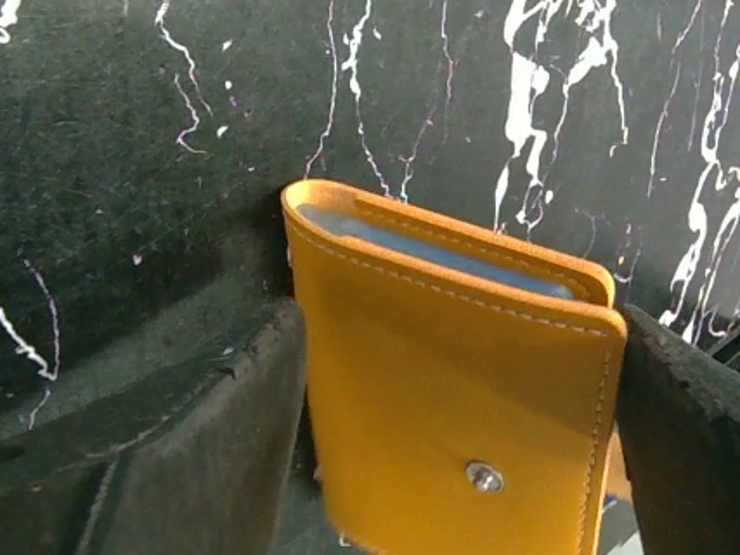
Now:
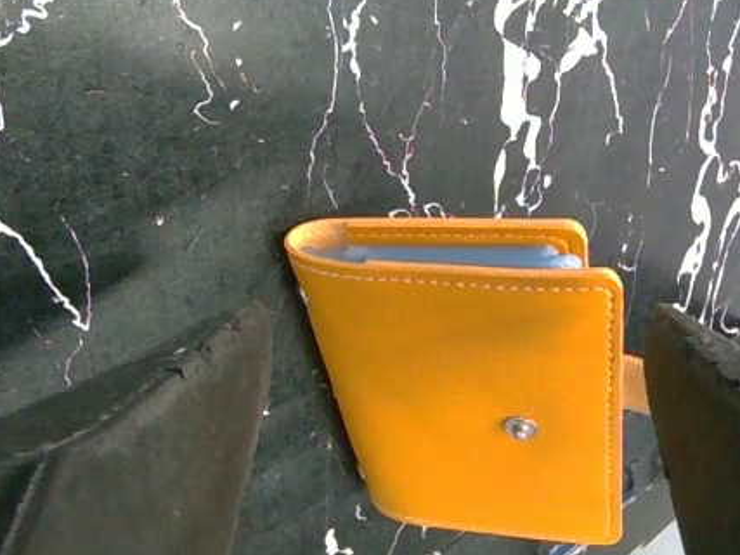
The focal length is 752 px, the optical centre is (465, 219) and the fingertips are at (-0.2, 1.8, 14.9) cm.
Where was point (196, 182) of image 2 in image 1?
[178, 217]
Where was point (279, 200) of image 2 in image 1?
[269, 231]
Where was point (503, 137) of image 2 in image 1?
[507, 154]
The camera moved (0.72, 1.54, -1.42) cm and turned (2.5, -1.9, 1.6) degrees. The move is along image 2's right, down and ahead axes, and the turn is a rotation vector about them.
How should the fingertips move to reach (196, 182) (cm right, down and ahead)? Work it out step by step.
In image 1: (178, 217)
Lens distortion: small
Corrected for the turn = (178, 217) rotated by (-2.5, 1.9, -1.6) degrees = (206, 257)
Shift in y = 257 - 182 = 75 px
Pixels from centre = 257 - 219 = 38 px
Depth = (focal length · move down - pixels from centre · move ahead) / shift = (752 · 1.54 - 38 · (-1.42)) / 75 = (1158.08 - (-53.96)) / 75 = 1212.04 / 75 = 16.2 cm
Right of the camera = (x - centre x) · depth / focal length = (196 - 465) · 16.2 / 752 = -5.8 cm
Down from the camera = (y - centre y) · depth / focal length = (182 - 219) · 16.2 / 752 = -0.8 cm
Offset = (right, down, depth) - fingertips = (-5.8, -0.8, 16.2) - (-0.2, 1.8, 14.9) = (-5.6, -2.6, 1.3) cm
Between the fingers? no
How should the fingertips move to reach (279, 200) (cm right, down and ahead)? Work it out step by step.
In image 1: (269, 231)
Lens distortion: small
Corrected for the turn = (269, 231) rotated by (-2.5, 1.9, -1.6) degrees = (296, 269)
Shift in y = 269 - 200 = 69 px
Pixels from centre = 269 - 219 = 50 px
Depth = (focal length · move down - pixels from centre · move ahead) / shift = (752 · 1.54 - 50 · (-1.42)) / 69 = (1158.08 - (-71)) / 69 = 1229.08 / 69 = 17.8 cm
Right of the camera = (x - centre x) · depth / focal length = (279 - 465) · 17.8 / 752 = -4.4 cm
Down from the camera = (y - centre y) · depth / focal length = (200 - 219) · 17.8 / 752 = -0.4 cm
Offset = (right, down, depth) - fingertips = (-4.4, -0.4, 17.8) - (-0.2, 1.8, 14.9) = (-4.2, -2.2, 2.9) cm
Between the fingers? no
